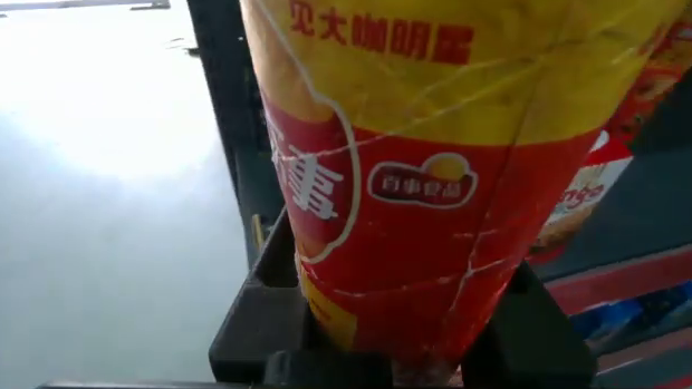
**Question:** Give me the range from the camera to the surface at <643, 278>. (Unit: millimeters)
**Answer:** 425

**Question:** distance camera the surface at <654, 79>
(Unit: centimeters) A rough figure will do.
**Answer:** 45

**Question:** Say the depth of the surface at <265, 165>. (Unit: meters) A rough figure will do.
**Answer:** 0.48

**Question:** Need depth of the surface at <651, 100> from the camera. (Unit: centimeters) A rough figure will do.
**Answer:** 46

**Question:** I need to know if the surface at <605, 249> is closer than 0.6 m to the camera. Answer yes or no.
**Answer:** Yes

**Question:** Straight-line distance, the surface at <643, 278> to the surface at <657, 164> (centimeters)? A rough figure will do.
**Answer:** 22

